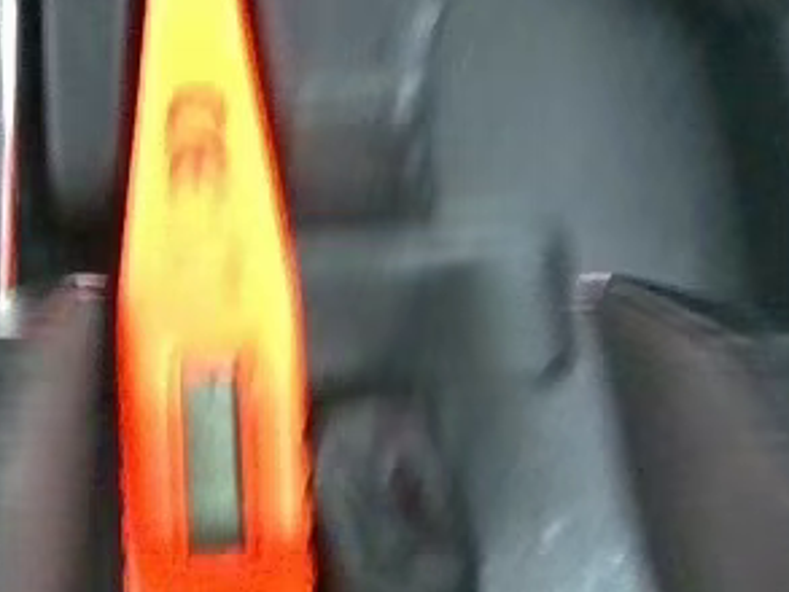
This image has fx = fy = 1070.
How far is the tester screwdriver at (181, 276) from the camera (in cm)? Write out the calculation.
True size ≈ 1.7 cm
Opposite edges: (119, 280), (297, 271)
Apparent size = √((297 − 119)² + (280 − 271)²) = 178 px
Distance = focal length × true size ÷ apparent size = 1070 × 1.7 ÷ 178 = 10.2 cm
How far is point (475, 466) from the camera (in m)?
0.110
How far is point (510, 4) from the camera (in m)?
0.121
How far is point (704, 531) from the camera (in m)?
0.085
